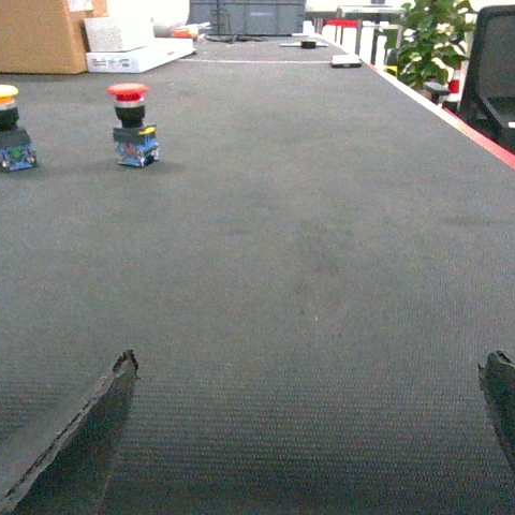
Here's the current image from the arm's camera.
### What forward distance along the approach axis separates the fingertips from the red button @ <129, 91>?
37.2 centimeters

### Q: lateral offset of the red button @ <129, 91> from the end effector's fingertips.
15.0 centimeters left

